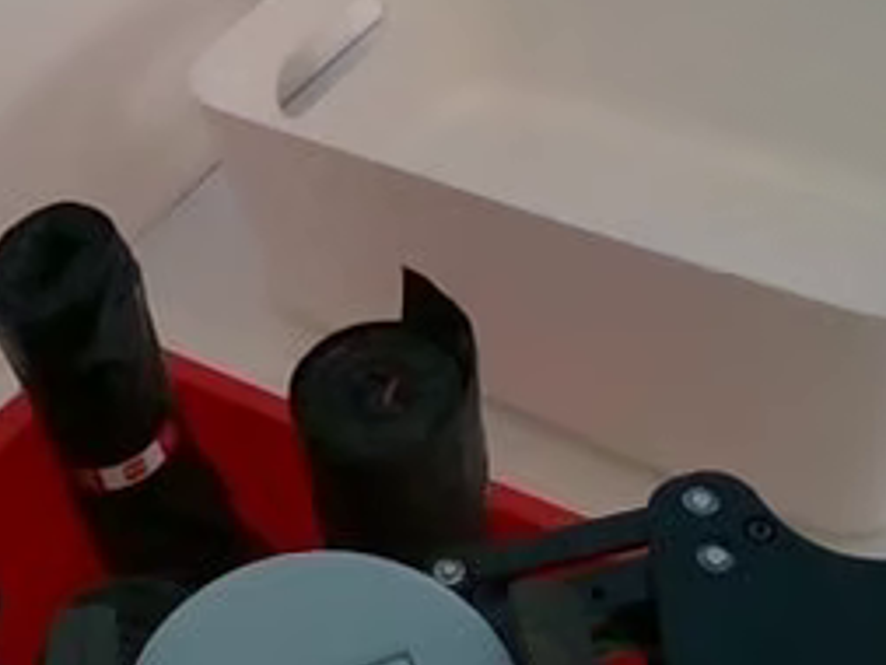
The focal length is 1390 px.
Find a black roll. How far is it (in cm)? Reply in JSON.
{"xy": [383, 393], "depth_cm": 32.9}
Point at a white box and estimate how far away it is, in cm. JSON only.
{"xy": [733, 173], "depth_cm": 60.5}
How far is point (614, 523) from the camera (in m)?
0.22
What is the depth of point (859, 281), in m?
0.55
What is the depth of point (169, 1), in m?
0.63
